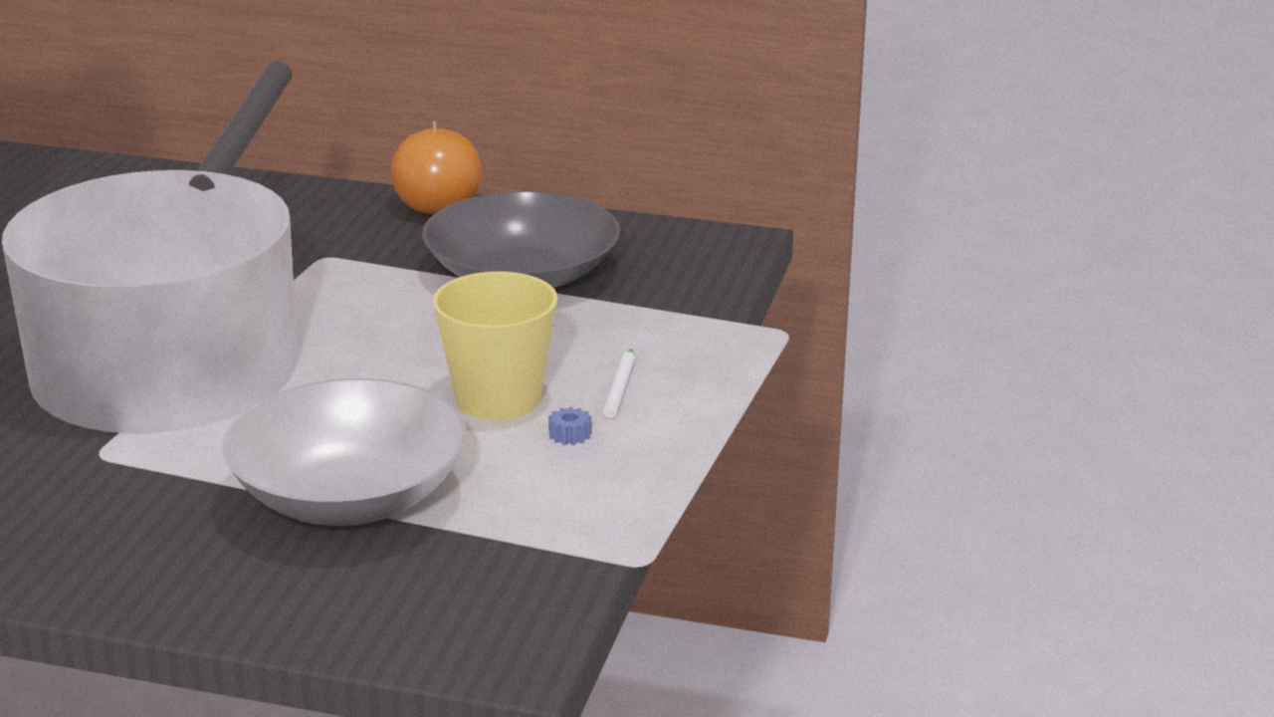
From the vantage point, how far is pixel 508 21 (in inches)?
78.00

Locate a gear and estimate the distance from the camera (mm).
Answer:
(569,426), 1382 mm

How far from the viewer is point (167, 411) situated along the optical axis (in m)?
1.393

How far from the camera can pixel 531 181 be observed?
2.057 m

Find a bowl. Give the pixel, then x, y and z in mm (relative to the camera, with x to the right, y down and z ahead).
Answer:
(344, 449), at (-199, 62, 1366)

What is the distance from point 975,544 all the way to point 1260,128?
4.981 ft

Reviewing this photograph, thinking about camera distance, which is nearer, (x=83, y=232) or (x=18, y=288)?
(x=18, y=288)

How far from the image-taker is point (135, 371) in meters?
1.374

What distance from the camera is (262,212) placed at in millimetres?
1498

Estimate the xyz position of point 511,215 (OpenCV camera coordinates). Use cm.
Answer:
(-10.5, -11.9, 167.5)

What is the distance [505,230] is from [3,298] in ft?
1.326

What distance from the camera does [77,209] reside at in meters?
1.496

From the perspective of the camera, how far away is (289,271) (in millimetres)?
1441

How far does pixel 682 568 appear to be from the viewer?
7.319ft

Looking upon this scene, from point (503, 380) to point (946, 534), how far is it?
1145 mm

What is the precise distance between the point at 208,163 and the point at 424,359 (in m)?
0.226

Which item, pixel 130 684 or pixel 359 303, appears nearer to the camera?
pixel 359 303

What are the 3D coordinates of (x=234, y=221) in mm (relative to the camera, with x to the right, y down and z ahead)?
(-305, -104, 1521)

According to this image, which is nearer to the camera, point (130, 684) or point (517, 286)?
point (517, 286)
